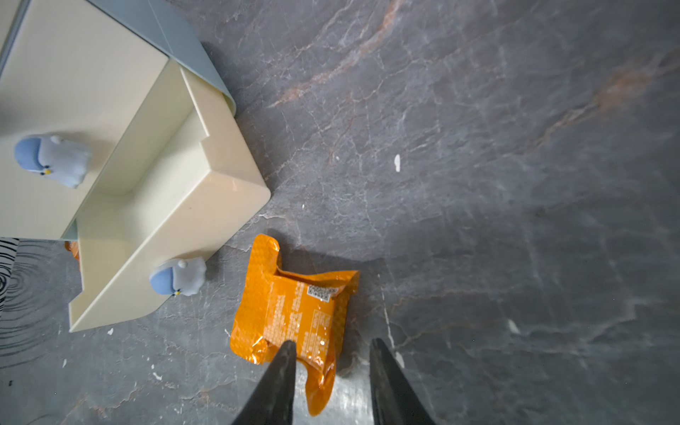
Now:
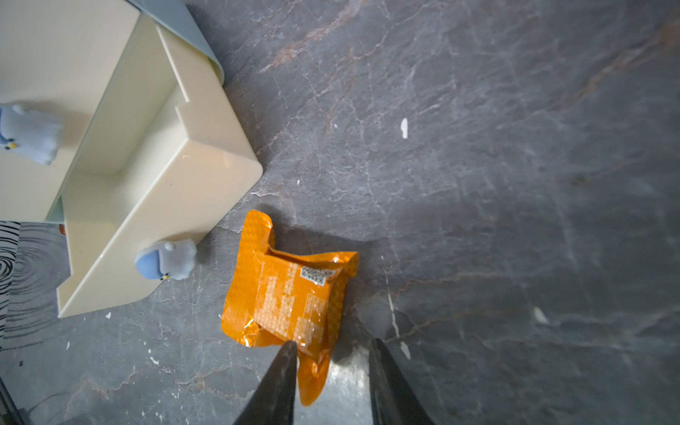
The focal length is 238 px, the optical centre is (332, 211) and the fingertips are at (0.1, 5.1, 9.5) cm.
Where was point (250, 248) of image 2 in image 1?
[259, 270]
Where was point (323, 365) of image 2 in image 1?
[329, 376]
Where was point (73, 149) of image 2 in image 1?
[96, 173]
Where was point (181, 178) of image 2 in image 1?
[200, 203]
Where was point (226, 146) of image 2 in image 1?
[242, 175]
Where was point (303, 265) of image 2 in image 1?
[309, 284]
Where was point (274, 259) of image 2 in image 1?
[282, 279]
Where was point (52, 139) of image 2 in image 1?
[82, 165]
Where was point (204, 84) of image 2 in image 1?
[221, 119]
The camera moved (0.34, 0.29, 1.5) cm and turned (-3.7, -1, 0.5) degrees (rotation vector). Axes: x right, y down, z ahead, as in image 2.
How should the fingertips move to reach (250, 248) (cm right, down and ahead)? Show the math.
Same point in image 1: (259, 270)
Lens distortion: small, but non-square pixels can throw off triangulation
Depth: about 13.2 cm
Right of the camera: about -4.5 cm
Down from the camera: about 1.9 cm
From the fingertips = (right, down, depth) - fingertips = (-4.5, 1.9, 13.2) - (0.1, 5.1, 9.5) = (-4.6, -3.2, 3.7) cm
Between the fingers? no
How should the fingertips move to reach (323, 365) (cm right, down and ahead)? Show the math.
Same point in image 1: (329, 376)
Lens distortion: small, but non-square pixels can throw off triangulation
Depth: about 9.9 cm
Right of the camera: about -0.4 cm
Down from the camera: about 6.0 cm
From the fingertips = (right, down, depth) - fingertips = (-0.4, 6.0, 9.9) - (0.1, 5.1, 9.5) = (-0.5, 0.9, 0.4) cm
Between the fingers? yes
